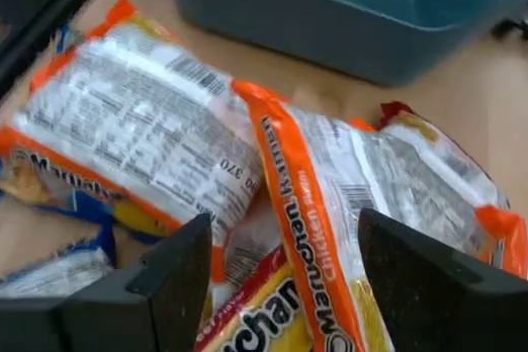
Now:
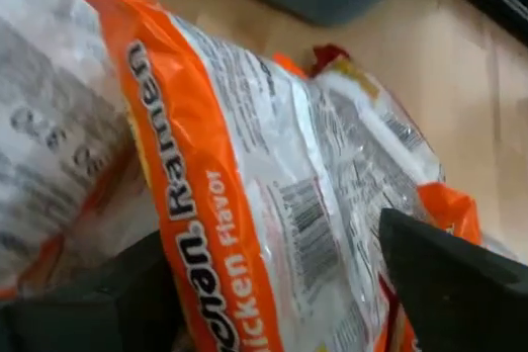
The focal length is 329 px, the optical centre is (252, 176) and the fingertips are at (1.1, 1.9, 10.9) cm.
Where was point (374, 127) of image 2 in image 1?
[434, 165]
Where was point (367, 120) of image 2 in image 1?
[427, 160]
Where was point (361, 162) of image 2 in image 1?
[423, 191]
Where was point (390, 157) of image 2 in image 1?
[450, 187]
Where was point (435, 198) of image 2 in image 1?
[489, 217]
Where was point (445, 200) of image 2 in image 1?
[497, 218]
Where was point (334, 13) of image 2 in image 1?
[396, 78]
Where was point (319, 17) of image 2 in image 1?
[385, 81]
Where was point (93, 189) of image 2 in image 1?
[252, 201]
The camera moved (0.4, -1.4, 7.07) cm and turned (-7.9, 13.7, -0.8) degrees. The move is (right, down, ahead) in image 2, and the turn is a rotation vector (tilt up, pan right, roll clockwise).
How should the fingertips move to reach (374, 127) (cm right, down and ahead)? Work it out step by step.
Same point in image 1: (434, 165)
Lens distortion: small
Corrected for the turn = (434, 165) rotated by (7.9, -13.7, 0.8) degrees = (344, 124)
Parallax in x = 344 - 374 = -30 px
Pixels from centre = 344 - 252 = 92 px
Depth = (focal length · move right - pixels from centre · move ahead) / parallax = (329 · 0.4 - 92 · 7.07) / (-30) = (131.6 - 650.44) / (-30) = -518.84 / (-30) = 17.3 cm
Right of the camera = (x - centre x) · depth / focal length = (374 - 252) · 17.3 / 329 = 6.4 cm
Down from the camera = (y - centre y) · depth / focal length = (127 - 176) · 17.3 / 329 = -2.6 cm
From the fingertips = (right, down, depth) - fingertips = (6.4, -2.6, 17.3) - (1.1, 1.9, 10.9) = (5.3, -4.5, 6.4) cm
Between the fingers? no
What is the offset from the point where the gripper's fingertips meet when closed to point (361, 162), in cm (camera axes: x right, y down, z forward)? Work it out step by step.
Same point in image 1: (423, 191)
Lens distortion: small
Corrected for the turn = (423, 191) rotated by (7.9, -13.7, 0.8) degrees = (333, 148)
Parallax in x = 333 - 361 = -28 px
Pixels from centre = 333 - 252 = 81 px
Depth = (focal length · move right - pixels from centre · move ahead) / parallax = (329 · 0.4 - 81 · 7.07) / (-28) = (131.6 - 572.67) / (-28) = -441.07 / (-28) = 15.8 cm
Right of the camera = (x - centre x) · depth / focal length = (361 - 252) · 15.8 / 329 = 5.2 cm
Down from the camera = (y - centre y) · depth / focal length = (162 - 176) · 15.8 / 329 = -0.7 cm
From the fingertips = (right, down, depth) - fingertips = (5.2, -0.7, 15.8) - (1.1, 1.9, 10.9) = (4.1, -2.6, 4.9) cm
Between the fingers? no
